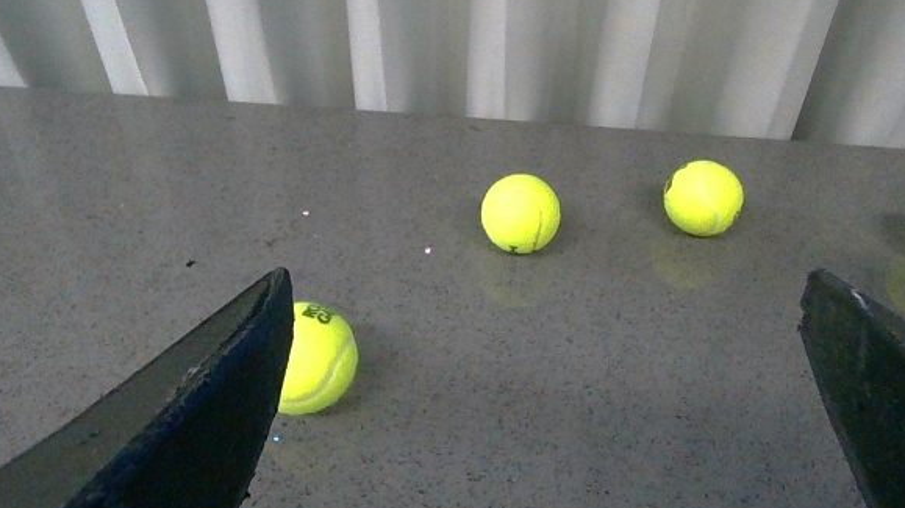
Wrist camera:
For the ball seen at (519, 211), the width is 6.5cm.
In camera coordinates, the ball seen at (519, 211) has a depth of 50.5cm.
